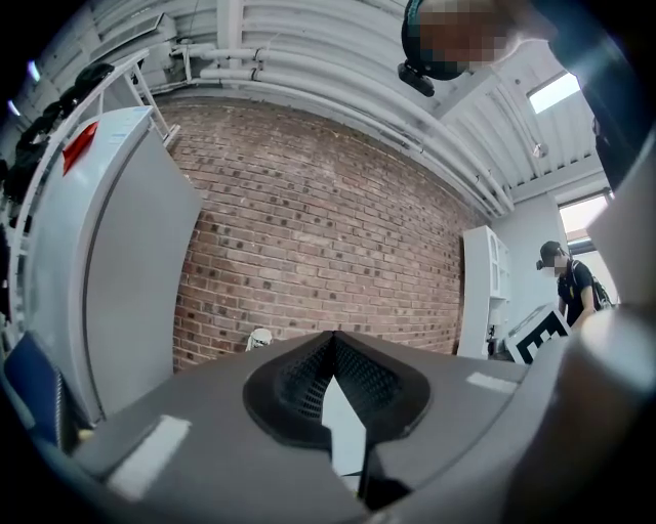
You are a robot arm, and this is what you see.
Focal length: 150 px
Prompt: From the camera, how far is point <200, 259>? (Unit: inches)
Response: 26 in

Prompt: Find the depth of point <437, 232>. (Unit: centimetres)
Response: 120 cm

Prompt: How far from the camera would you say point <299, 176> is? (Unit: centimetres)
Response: 87 cm

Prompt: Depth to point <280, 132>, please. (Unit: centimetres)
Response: 87 cm

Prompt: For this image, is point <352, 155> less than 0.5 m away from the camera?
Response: No

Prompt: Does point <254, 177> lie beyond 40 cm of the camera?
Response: Yes

